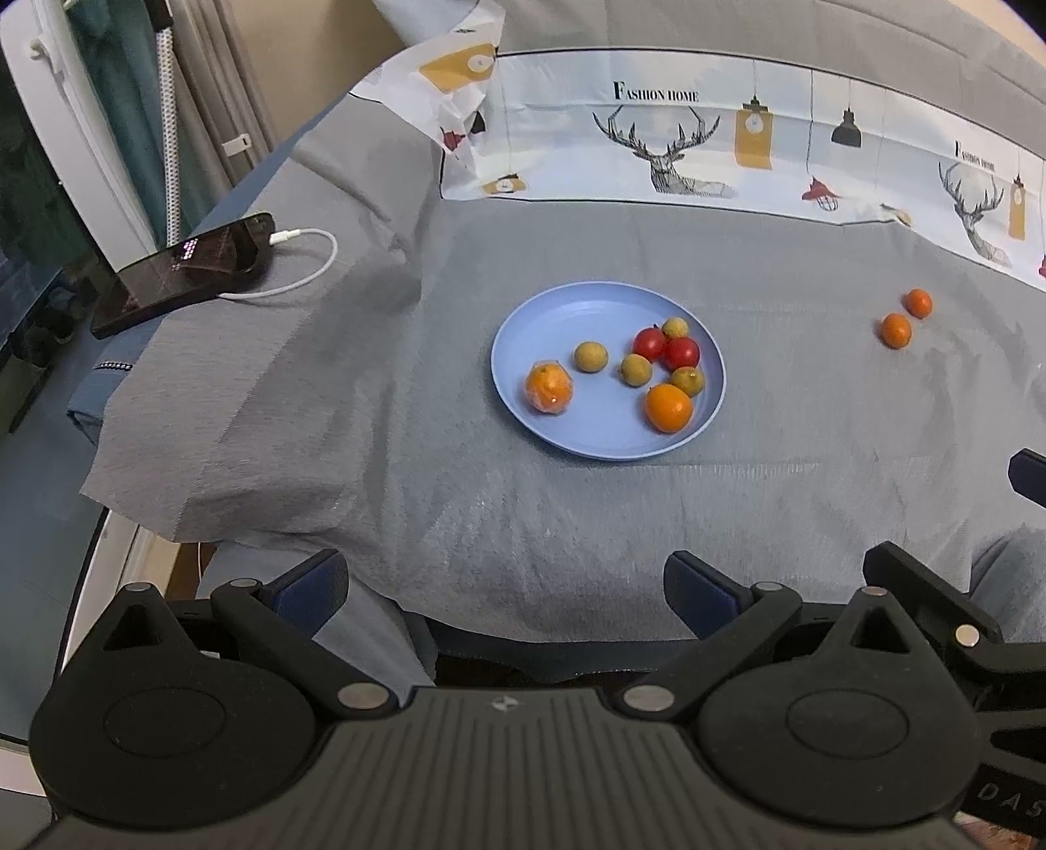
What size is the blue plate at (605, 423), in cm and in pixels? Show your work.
Actual size ≈ 19.4 cm
Edge pixels: (491, 371), (724, 371)
Size in the image = 724 - 491 = 233 px
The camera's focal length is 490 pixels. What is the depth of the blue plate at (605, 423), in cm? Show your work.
Distance = focal length * actual size / size in the image = 490 * 19.4 / 233 = 40.8 cm
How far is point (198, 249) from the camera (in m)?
0.29
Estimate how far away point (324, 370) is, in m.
0.32
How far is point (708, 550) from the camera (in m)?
0.32
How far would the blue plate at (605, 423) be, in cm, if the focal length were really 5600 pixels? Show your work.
Distance = focal length * actual size / size in the image = 5600 * 19.4 / 233 = 466.3 cm
